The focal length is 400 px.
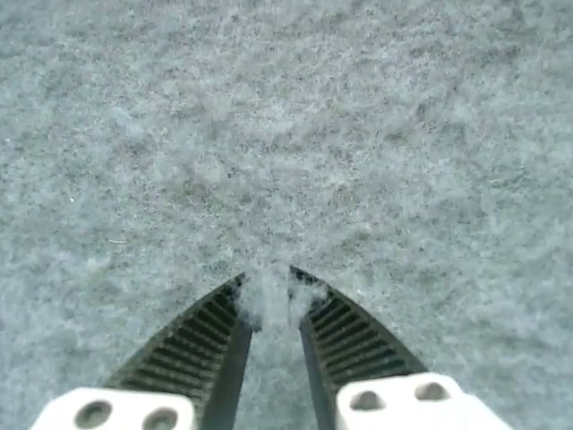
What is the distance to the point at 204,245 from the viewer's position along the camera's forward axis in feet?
0.51

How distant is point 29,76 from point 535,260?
0.714 feet

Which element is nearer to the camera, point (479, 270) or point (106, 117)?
point (479, 270)

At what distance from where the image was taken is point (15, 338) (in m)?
0.15

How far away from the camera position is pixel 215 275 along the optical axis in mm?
151

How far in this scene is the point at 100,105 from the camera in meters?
0.17

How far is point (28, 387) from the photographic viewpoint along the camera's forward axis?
148mm

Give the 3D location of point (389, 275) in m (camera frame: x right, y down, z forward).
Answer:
(0.037, 0.022, 0.147)

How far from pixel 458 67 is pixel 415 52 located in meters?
0.02

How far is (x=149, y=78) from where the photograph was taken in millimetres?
171

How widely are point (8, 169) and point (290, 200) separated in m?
0.12

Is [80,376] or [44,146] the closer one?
[80,376]

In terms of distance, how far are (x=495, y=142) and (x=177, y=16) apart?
0.14 m

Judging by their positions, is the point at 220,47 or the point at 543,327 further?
the point at 220,47

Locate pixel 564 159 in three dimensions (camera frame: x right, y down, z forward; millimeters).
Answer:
(104, -21, 151)

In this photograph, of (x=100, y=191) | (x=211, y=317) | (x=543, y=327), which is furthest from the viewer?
(x=100, y=191)

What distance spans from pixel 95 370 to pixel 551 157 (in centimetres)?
18.7

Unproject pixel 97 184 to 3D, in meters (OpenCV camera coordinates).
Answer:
(-0.076, -0.013, 0.163)

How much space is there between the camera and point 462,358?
5.49 inches

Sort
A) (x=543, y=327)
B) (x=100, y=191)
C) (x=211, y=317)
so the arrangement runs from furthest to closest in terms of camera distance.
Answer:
(x=100, y=191) → (x=543, y=327) → (x=211, y=317)

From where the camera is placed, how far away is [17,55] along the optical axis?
179mm

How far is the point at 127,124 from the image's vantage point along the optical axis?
0.17 metres

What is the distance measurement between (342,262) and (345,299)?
0.04 metres
